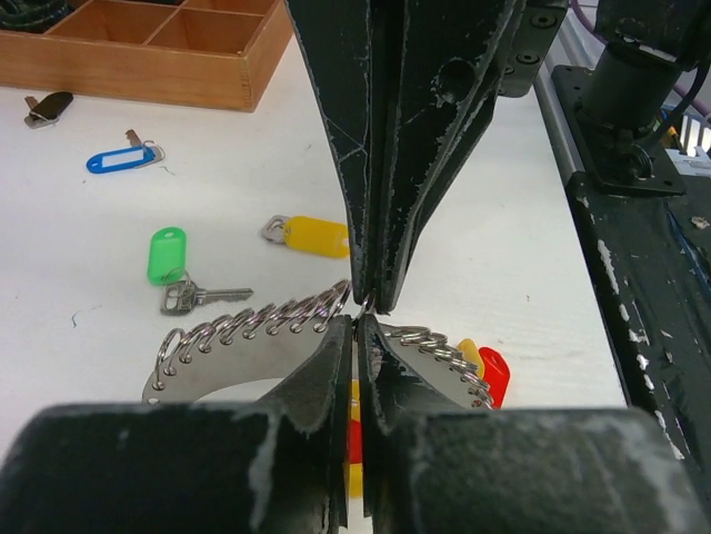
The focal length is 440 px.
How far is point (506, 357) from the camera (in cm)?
24.1
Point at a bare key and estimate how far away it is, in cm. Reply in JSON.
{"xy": [183, 295], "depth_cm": 25.3}
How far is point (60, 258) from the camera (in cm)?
26.8
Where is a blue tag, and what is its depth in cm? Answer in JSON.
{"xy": [129, 158], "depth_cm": 33.0}
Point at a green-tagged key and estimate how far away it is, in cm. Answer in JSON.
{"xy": [169, 241], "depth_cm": 27.7}
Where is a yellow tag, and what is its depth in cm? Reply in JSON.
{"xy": [324, 238], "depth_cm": 27.8}
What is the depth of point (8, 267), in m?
0.261
